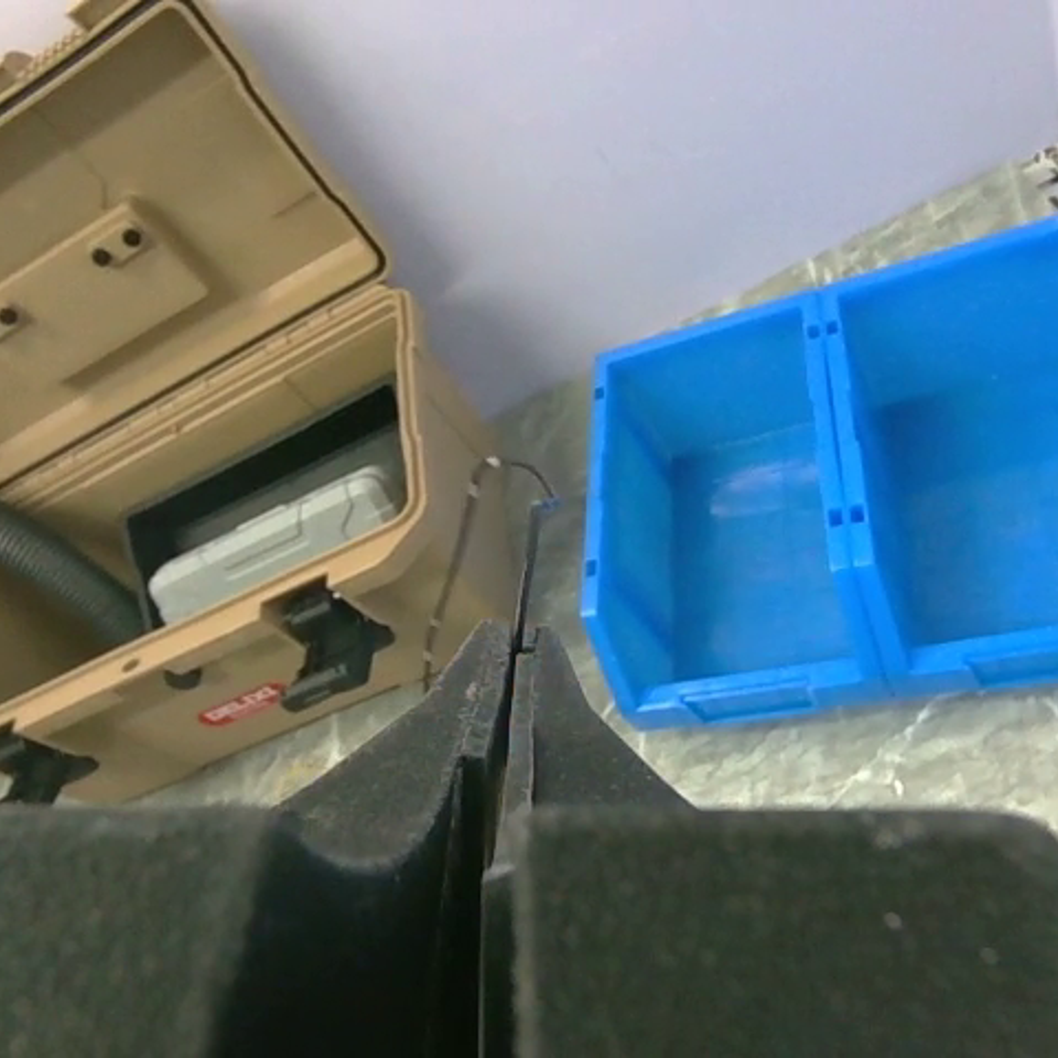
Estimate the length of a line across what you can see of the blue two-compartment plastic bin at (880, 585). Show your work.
Physical size ≈ 24.7 cm
Opposite edges: (845, 283), (916, 693)
Size in the image = √((916 − 845)² + (693 − 283)²) = 416 px
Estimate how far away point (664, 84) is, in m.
0.652
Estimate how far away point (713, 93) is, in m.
0.660
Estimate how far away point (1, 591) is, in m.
0.786
